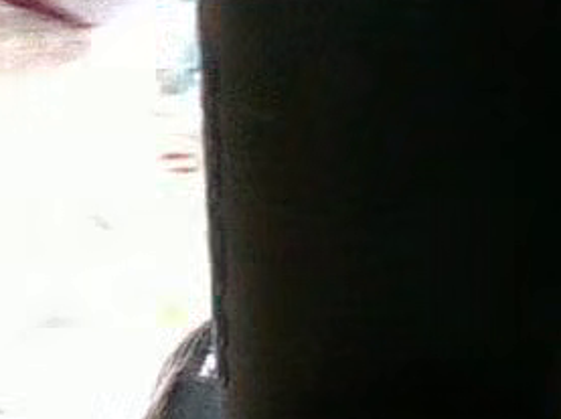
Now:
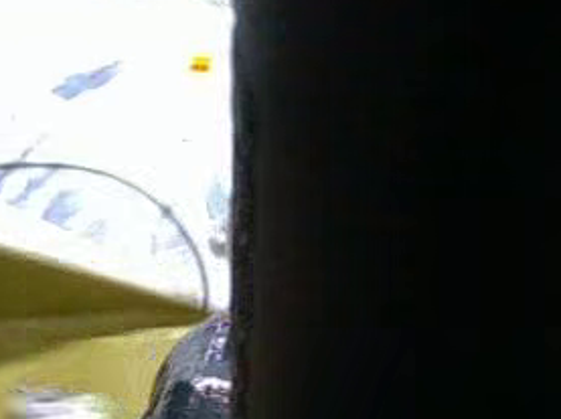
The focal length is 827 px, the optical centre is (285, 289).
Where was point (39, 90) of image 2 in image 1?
out of view
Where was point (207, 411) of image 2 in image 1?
on the gripper
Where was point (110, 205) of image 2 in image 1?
out of view
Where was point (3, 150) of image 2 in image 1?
out of view
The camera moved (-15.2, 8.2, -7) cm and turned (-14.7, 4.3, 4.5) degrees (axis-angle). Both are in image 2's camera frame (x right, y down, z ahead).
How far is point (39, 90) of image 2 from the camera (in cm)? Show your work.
Same point in image 1: out of view, so can't triangulate
Depth by eye ≈ 120.8 cm
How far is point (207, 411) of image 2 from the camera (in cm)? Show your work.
Same point in image 1: it moves with the camera, so can't triangulate
Depth by eye ≈ 6.8 cm
